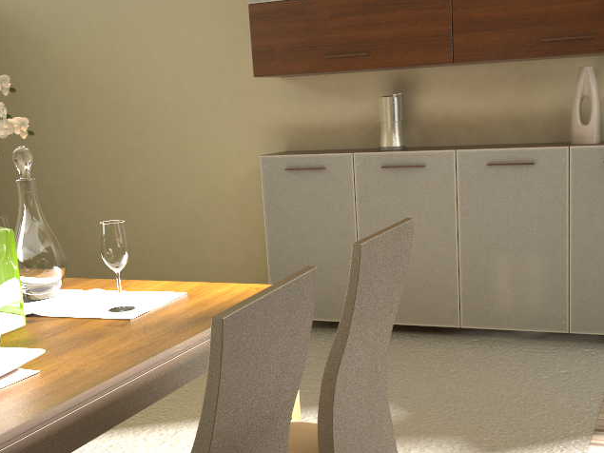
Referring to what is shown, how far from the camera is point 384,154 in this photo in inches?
181

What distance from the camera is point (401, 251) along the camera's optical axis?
1.93 metres

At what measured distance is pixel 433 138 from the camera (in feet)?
15.8

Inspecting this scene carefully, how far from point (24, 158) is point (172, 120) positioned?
319 centimetres

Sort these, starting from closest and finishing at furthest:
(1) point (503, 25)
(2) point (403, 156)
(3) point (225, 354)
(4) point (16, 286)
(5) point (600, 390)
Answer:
(3) point (225, 354), (4) point (16, 286), (5) point (600, 390), (1) point (503, 25), (2) point (403, 156)

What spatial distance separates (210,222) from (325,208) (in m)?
1.03

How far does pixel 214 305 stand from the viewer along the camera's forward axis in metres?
2.22

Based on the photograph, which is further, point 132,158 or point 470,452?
point 132,158

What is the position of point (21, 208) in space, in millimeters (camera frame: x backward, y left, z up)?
(-2385, 774, 47)

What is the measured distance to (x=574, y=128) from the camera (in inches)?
168

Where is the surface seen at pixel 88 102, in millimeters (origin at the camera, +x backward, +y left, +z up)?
(-5768, 1415, 822)

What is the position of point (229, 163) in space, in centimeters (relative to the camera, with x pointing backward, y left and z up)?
(-539, 45, 40)

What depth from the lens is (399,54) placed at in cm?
447

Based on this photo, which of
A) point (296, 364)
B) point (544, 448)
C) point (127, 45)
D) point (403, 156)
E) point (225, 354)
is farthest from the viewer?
point (127, 45)

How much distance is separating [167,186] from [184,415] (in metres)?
2.27

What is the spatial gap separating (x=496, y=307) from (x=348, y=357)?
2.85m

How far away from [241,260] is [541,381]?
2.31m

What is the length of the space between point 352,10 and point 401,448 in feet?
7.98

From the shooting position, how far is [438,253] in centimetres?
454

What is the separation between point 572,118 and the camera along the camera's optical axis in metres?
4.28

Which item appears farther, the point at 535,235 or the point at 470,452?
the point at 535,235

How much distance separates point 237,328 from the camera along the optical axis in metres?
1.19

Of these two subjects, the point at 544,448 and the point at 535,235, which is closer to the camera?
the point at 544,448
